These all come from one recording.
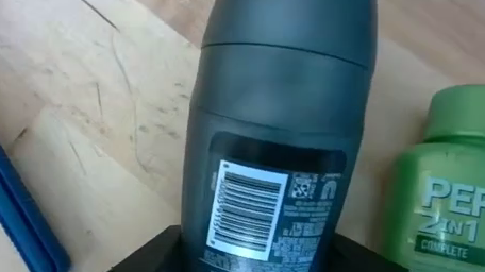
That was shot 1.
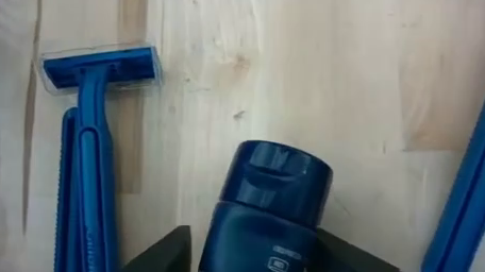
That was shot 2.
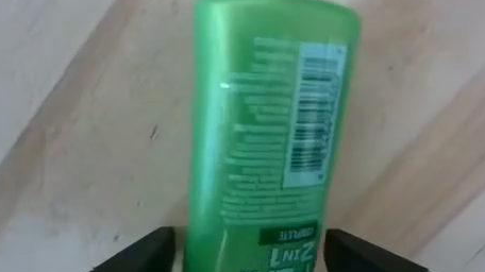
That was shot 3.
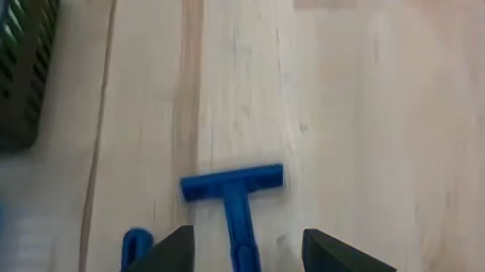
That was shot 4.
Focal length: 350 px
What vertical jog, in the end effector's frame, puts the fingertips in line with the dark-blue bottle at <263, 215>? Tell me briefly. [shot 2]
2.0 centimetres up in the tool frame.
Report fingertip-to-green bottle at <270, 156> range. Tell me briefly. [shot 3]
Around 4.0 centimetres to the green bottle at <270, 156>.
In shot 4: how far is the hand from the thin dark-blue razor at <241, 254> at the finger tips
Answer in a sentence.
The fingertips are 2.0 centimetres from the thin dark-blue razor at <241, 254>.
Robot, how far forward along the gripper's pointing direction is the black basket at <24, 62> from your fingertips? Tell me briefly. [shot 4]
It's 4.7 centimetres.
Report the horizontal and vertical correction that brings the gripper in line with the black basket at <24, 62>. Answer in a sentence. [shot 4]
The move is 8.7 centimetres to the left and 5.4 centimetres up.
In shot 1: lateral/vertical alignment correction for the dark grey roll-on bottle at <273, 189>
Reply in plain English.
0.2 centimetres to the right and 2.8 centimetres up, then it's aligned.
